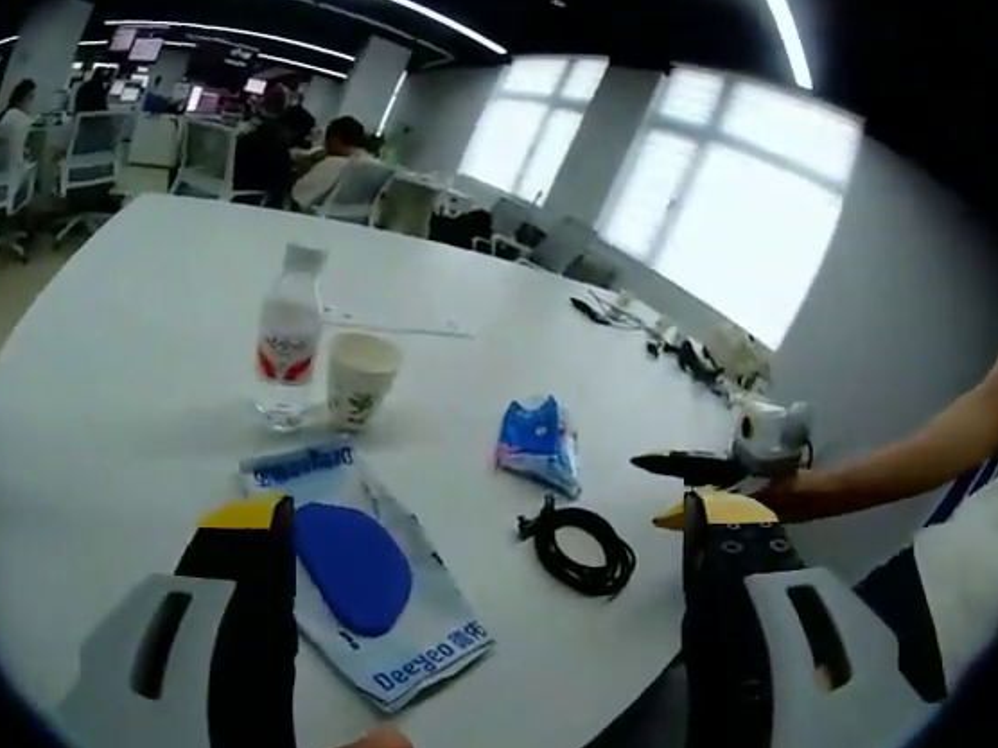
If the gripper drifted off the blue wipes pack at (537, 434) and ended up over the paper cup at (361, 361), which way did it drift, right or left?
left
In a horizontally mirrored copy of this shot, the blue wipes pack sits on which side of the paper cup, left or right?
left
